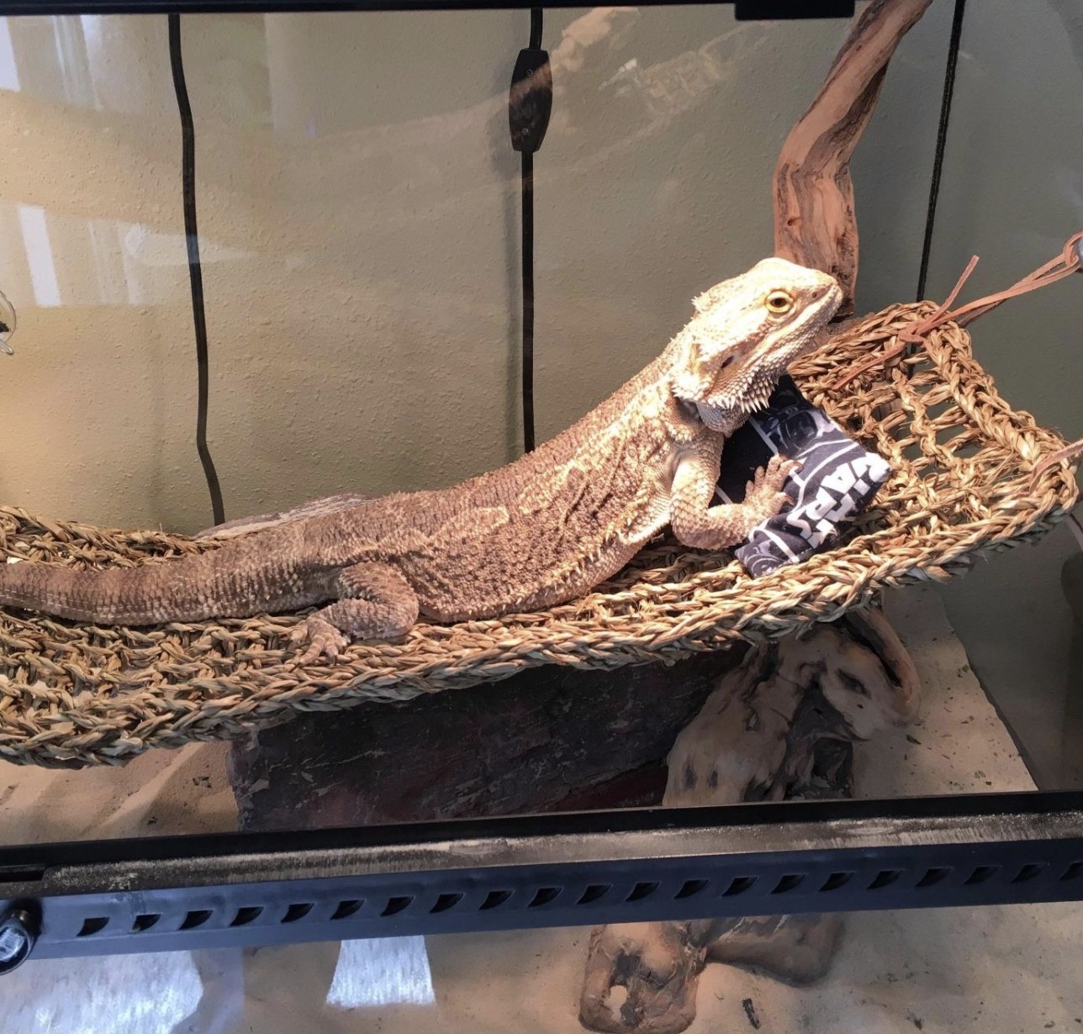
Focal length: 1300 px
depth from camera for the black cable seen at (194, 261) 62.5 cm
